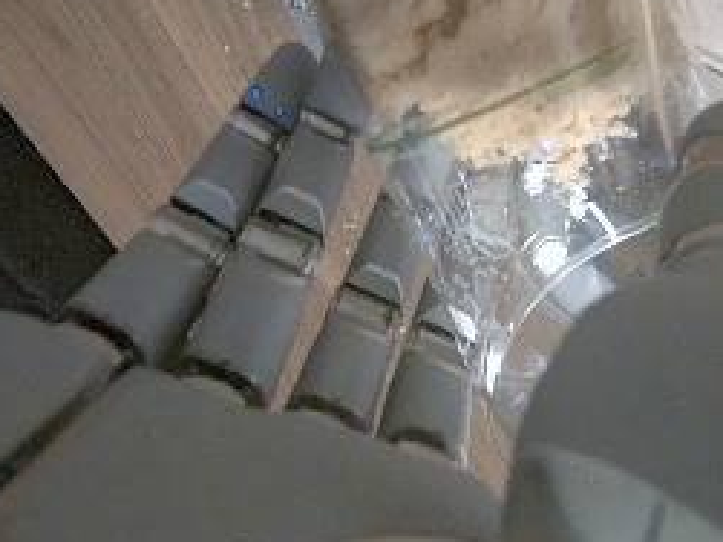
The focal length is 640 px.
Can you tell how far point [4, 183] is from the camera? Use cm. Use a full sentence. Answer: Point [4, 183] is at a depth of 51.5 centimeters.
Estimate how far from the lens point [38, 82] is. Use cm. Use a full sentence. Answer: Seen from the camera, point [38, 82] lies at a depth of 49.3 centimeters.
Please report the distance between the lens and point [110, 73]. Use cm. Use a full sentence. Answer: Point [110, 73] sits 46.7 centimeters from the camera.
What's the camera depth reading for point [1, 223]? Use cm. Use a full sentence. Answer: The depth at point [1, 223] is 50.7 centimeters.
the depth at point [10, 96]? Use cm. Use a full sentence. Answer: The distance between the lens and point [10, 96] is 51.1 centimeters.
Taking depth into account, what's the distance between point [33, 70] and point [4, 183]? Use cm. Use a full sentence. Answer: The 3D distance between point [33, 70] and point [4, 183] comes to 8.6 centimeters.
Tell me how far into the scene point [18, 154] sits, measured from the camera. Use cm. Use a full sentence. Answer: The depth of point [18, 154] is 52.7 centimeters.
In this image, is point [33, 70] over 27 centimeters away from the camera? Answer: yes
